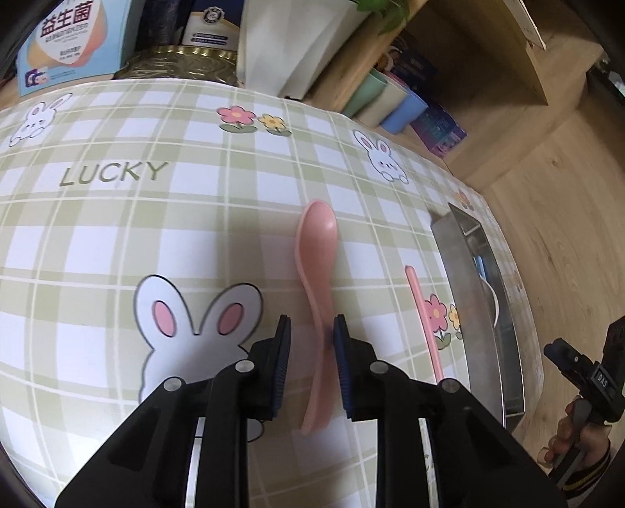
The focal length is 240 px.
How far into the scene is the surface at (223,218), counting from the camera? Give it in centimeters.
15.1 cm.
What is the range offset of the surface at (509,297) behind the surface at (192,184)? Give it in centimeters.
19.6 cm.
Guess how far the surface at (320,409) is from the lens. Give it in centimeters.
11.8 cm.
